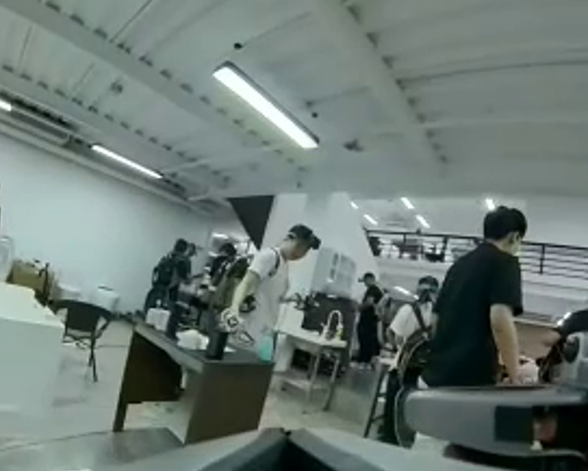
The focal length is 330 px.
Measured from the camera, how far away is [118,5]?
81.15 inches

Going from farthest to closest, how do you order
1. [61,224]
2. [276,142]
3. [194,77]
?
[61,224] → [276,142] → [194,77]

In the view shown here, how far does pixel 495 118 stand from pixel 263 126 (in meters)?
2.331

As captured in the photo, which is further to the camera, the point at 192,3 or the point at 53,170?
the point at 53,170

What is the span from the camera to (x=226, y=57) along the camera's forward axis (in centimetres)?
255.0

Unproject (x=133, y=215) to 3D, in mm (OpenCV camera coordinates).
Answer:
(-2694, -367, 5177)

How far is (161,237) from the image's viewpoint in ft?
18.198

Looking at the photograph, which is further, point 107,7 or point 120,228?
point 120,228

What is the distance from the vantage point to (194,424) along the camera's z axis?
1284 millimetres

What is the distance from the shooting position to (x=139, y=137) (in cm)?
441.7

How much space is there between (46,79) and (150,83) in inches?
65.83

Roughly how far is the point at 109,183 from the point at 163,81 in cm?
265.2

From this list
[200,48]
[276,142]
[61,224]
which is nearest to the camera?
[200,48]

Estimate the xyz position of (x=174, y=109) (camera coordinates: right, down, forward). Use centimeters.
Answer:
(-136.2, -147.6, 357.6)

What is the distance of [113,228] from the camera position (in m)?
5.003

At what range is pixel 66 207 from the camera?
4.473 m

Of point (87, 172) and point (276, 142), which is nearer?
point (276, 142)

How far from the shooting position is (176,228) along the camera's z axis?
18.547 feet

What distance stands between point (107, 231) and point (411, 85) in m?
4.828

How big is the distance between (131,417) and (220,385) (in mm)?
1141

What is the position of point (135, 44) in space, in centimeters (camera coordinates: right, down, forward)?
(-135.7, -169.8, 251.5)

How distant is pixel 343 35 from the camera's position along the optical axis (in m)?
1.834

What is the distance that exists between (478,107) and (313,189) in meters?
2.376
